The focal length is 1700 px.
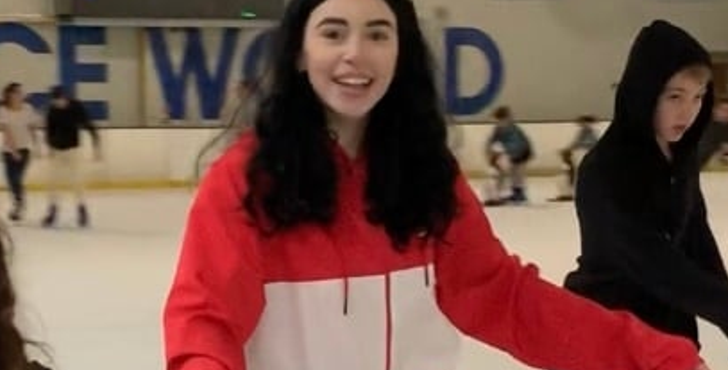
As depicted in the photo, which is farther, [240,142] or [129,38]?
[129,38]

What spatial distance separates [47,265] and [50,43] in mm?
10045

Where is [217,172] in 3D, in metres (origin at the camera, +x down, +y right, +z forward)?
(-0.02, -0.17, 2.02)

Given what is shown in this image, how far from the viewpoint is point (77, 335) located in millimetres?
7196

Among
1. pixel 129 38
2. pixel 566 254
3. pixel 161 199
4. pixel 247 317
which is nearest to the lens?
pixel 247 317

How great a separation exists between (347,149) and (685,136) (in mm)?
946

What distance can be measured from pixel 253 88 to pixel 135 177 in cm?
1564

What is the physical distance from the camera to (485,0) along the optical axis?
73.1ft

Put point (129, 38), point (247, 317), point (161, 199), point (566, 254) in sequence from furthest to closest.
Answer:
point (129, 38)
point (161, 199)
point (566, 254)
point (247, 317)

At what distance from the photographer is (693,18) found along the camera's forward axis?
2345 centimetres

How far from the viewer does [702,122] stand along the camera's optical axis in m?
2.86

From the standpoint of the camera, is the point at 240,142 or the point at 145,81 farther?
the point at 145,81

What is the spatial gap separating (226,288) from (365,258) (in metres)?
0.18

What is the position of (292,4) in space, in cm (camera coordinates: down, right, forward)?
(-22, -9, 209)

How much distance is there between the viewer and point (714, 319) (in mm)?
2661

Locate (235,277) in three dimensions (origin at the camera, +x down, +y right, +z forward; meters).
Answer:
(0.11, -0.15, 1.95)

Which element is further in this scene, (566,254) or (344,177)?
(566,254)

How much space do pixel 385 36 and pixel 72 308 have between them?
6250mm

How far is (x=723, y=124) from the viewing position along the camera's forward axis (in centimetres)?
1580

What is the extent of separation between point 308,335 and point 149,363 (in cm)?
463

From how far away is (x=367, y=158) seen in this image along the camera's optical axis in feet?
6.72

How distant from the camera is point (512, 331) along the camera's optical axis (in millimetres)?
2238

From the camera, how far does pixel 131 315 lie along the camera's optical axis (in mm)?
7857
